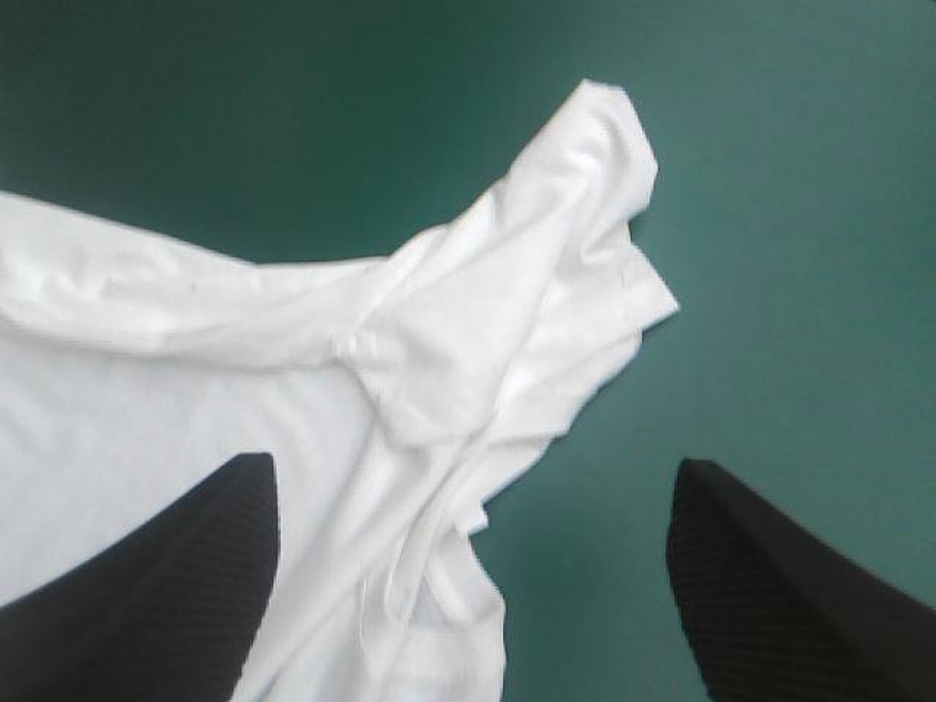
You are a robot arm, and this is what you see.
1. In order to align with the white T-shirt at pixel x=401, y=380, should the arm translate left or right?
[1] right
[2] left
[2]
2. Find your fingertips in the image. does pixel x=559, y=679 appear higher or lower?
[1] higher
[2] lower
[2]
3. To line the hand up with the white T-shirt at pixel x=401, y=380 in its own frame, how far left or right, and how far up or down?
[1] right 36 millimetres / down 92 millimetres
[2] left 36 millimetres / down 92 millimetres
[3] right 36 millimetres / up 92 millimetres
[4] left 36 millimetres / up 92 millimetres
[2]
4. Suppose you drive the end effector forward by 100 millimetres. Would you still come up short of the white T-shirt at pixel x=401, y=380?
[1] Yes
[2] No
[1]
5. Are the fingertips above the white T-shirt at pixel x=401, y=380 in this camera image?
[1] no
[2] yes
[1]
